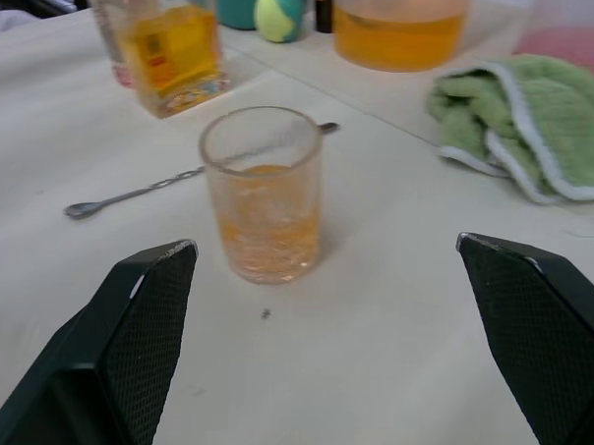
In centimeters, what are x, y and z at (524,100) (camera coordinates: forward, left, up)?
(29.9, -17.7, 9.5)

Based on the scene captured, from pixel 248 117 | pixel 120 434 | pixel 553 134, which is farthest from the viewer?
pixel 553 134

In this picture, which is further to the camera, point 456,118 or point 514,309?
point 456,118

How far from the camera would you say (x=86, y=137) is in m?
0.38

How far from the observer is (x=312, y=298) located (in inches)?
9.83

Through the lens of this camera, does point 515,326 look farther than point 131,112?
No

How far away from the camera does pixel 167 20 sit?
1.167ft

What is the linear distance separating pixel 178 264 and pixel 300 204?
0.450 ft

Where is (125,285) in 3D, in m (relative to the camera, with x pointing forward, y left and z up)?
(0.067, 0.030, -0.011)

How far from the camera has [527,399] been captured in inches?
2.95

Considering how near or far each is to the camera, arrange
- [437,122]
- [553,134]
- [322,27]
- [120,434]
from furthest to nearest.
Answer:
[322,27] → [437,122] → [553,134] → [120,434]

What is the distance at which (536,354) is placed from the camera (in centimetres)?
7.2

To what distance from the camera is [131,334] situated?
2.47 inches

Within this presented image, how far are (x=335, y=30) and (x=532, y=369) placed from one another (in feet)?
1.58

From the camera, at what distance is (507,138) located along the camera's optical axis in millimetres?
298

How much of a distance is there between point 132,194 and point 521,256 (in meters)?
0.30

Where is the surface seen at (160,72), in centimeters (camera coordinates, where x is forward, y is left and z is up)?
(37.5, 13.4, 14.8)

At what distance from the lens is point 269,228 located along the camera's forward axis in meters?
0.22

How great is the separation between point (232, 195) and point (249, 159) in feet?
0.17

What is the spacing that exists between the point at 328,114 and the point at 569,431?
0.37 m

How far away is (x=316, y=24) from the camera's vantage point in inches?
21.28

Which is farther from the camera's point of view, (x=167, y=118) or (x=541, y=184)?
(x=167, y=118)

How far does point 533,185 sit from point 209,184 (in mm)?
235
